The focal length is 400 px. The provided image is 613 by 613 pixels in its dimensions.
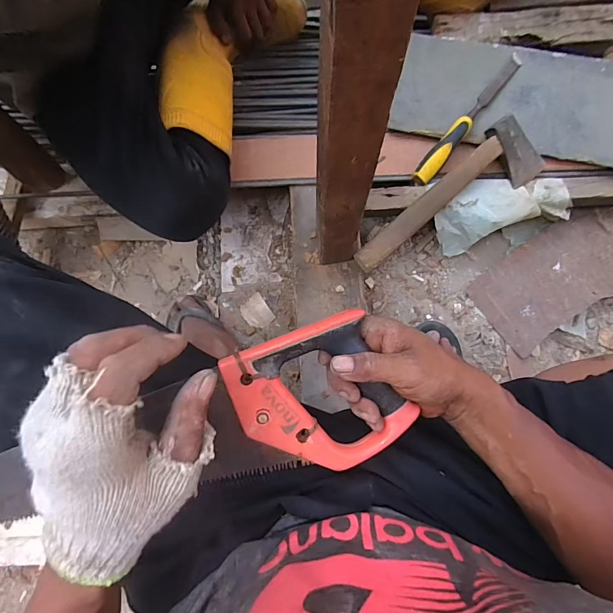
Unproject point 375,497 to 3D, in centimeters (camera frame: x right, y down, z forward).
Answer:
(6.0, 16.6, 34.5)

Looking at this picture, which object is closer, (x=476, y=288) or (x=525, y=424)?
(x=525, y=424)

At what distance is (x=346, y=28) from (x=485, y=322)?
1.898ft

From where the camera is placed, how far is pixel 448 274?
2.398 feet

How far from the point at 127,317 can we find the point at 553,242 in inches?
27.62

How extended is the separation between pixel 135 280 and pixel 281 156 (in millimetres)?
376

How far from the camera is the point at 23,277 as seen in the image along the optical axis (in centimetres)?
31.7

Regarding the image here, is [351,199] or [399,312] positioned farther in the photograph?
[399,312]

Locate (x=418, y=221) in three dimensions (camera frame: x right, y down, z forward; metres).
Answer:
(0.176, -0.132, 0.618)

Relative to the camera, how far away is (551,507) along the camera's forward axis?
1.062ft

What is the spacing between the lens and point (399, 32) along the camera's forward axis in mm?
254

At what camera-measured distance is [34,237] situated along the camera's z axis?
0.83 metres

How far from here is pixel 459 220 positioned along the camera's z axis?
0.65m

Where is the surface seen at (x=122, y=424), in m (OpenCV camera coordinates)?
(-0.094, 0.060, 0.203)

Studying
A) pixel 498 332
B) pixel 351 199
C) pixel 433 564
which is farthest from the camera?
pixel 498 332

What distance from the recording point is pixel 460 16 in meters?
0.66

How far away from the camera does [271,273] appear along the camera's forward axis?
2.393 feet

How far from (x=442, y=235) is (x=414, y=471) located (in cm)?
42.2

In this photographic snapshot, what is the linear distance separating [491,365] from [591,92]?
45.5cm

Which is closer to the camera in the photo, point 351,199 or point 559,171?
point 351,199

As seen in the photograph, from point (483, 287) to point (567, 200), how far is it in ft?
0.60

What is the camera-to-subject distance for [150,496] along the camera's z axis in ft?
0.71

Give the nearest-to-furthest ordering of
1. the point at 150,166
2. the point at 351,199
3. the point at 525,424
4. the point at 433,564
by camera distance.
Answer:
the point at 433,564 → the point at 525,424 → the point at 351,199 → the point at 150,166
